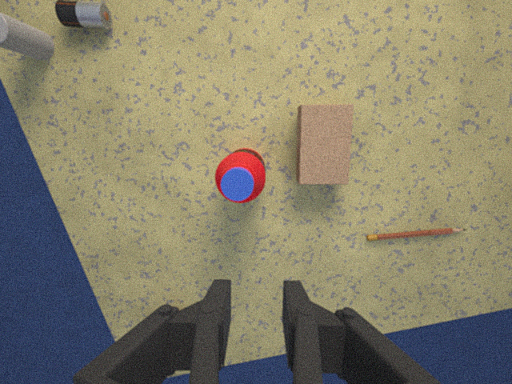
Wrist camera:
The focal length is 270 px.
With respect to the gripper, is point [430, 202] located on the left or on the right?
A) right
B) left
A) right
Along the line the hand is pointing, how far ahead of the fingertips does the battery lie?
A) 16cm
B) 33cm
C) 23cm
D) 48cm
C) 23cm
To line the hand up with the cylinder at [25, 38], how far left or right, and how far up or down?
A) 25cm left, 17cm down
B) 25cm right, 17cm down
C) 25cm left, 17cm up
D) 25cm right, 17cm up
C) 25cm left, 17cm up
